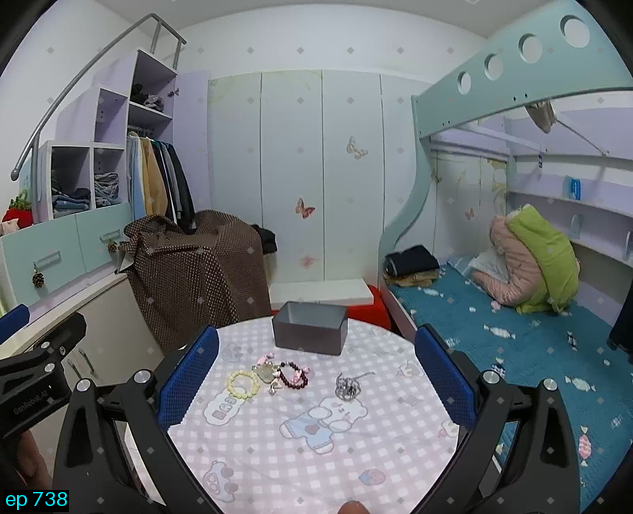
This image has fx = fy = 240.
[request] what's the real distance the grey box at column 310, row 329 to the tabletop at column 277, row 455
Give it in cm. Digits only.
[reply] 25.2
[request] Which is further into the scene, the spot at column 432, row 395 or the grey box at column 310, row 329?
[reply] grey box at column 310, row 329
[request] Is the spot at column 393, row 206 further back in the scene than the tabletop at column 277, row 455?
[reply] Yes.
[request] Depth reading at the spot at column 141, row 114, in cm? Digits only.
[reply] 95.2
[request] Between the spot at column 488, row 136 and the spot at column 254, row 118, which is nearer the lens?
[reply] spot at column 488, row 136
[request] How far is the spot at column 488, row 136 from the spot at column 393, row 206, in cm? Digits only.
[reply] 81.2
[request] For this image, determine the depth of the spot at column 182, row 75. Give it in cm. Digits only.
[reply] 114.0
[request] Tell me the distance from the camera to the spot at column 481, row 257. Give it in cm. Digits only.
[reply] 129.5
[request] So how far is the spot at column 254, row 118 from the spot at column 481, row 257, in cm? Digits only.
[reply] 170.8
